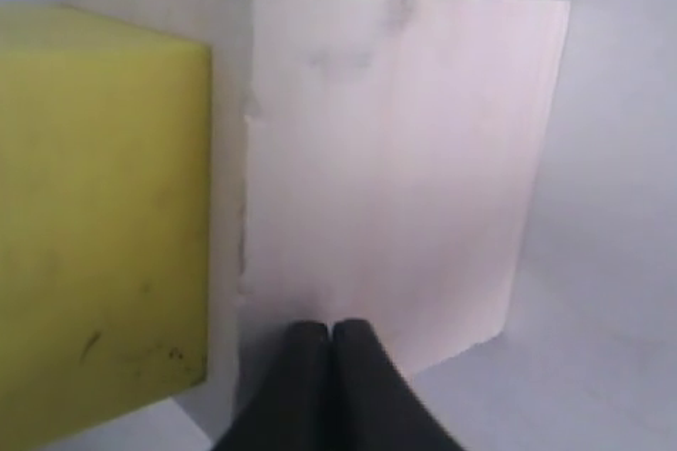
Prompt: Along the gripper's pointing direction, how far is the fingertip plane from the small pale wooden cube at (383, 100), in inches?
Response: ~0.7 in

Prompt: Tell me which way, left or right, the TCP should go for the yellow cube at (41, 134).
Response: left

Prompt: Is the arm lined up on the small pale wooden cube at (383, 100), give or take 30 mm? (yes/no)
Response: no

